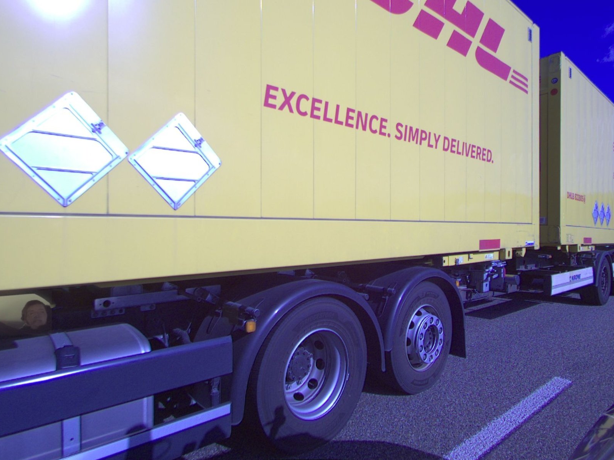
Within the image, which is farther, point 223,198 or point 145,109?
point 223,198

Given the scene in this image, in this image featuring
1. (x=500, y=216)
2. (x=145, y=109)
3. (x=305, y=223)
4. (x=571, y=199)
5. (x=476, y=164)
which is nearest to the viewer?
(x=145, y=109)

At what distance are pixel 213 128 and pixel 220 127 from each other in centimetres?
4

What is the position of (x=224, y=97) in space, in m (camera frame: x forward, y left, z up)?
(2.06, 0.45, 0.69)

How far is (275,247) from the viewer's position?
2274 millimetres

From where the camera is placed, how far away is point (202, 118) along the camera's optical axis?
1.99m

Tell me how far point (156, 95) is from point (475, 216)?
3.22m

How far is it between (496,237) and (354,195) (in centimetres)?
227

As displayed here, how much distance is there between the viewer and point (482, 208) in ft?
13.1

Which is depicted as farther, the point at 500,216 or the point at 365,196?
the point at 500,216

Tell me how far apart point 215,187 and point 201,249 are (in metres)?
0.33

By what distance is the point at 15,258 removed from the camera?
1.49 meters

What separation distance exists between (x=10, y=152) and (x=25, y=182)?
0.12 m

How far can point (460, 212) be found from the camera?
3679 mm

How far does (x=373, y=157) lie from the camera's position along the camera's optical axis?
285 centimetres

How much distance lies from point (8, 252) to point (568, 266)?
8439 mm

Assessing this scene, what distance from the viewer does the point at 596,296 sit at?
7.54 m

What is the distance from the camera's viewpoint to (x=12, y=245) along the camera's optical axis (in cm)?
148

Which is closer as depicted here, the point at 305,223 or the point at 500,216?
the point at 305,223

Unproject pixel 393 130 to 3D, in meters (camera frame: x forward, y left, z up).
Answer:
(2.99, -0.68, 0.75)

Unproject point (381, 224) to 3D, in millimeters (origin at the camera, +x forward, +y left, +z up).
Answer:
(2907, -568, 39)

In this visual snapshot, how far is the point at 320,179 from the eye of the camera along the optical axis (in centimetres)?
252

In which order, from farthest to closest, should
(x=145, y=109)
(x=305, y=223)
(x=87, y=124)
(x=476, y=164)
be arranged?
1. (x=476, y=164)
2. (x=305, y=223)
3. (x=145, y=109)
4. (x=87, y=124)
